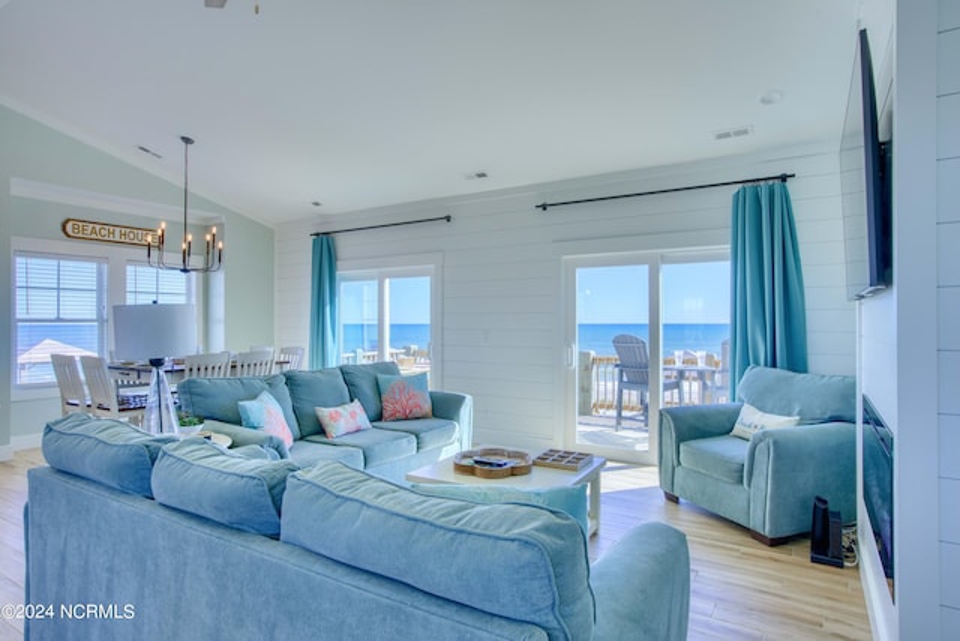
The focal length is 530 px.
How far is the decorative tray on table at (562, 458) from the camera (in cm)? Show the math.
Opposite edges: (536, 456), (590, 463)
Physical span ≈ 31.8 cm
Span in pixels = √((590 - 536)² + (463 - 456)²) = 54 px
Distance = focal length × physical span / span in pixels = 530 × 31.8 / 54 = 312.1 cm
